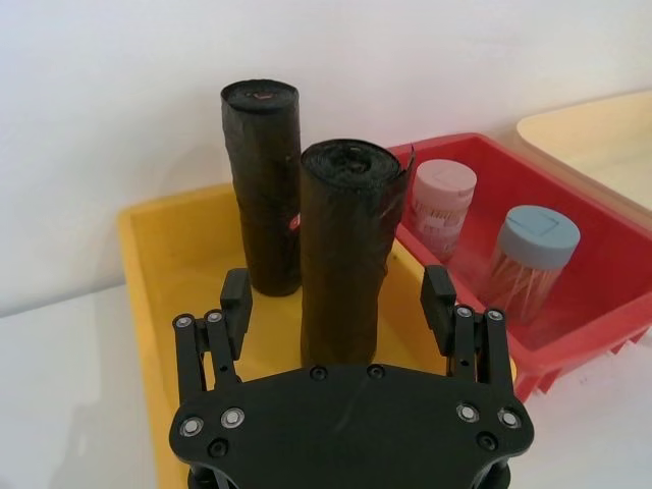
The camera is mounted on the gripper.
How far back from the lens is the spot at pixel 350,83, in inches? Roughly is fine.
The spot at pixel 350,83 sits about 13 inches away.

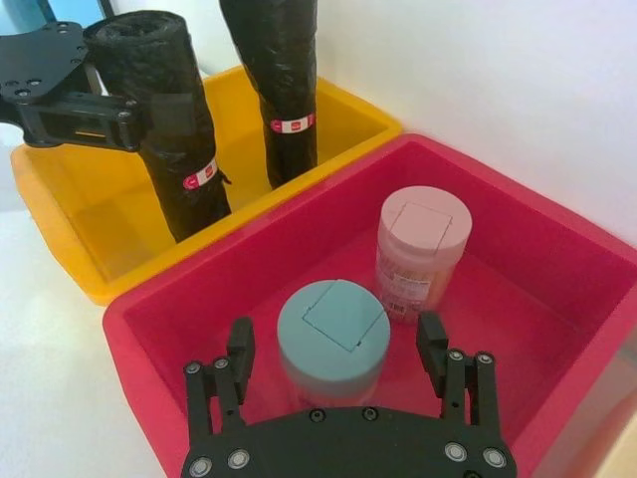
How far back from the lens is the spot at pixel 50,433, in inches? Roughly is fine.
The spot at pixel 50,433 sits about 9 inches away.

